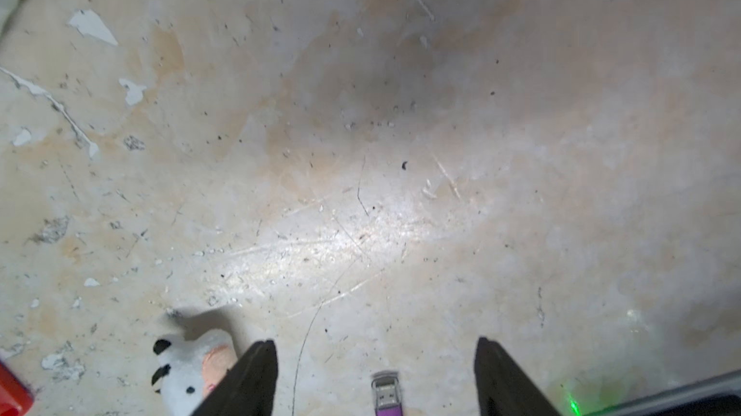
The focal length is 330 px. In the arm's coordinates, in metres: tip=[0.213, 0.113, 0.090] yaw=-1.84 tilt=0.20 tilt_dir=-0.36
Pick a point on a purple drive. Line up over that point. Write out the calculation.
Purple drive: at (388, 413)
Where the gripper would land: (360, 233)
Error right in the picture ≈ 0.018 m
Error up in the picture ≈ -0.113 m
Picture right, in the arm's axes = (cos(yaw), sin(yaw)) = (cos(-1.84), sin(-1.84)) = (-0.266, -0.964)
Picture up, in the arm's axes = (-sin(yaw), cos(yaw)) = (0.964, -0.266)
Move = error right × picture right + error up × picture up = 0.018 × (-0.266, -0.964) + (-0.113) × (0.964, -0.266) = (-0.114, 0.013) m
Goal = tip + move = (0.213, 0.113) + (-0.114, 0.013) = (0.099, 0.126) m
Length of the move = √((-0.114)² + 0.013²) = 0.115 m
Lined up already (within 0.02 m)? 0.115 ≥ 0.02, so no
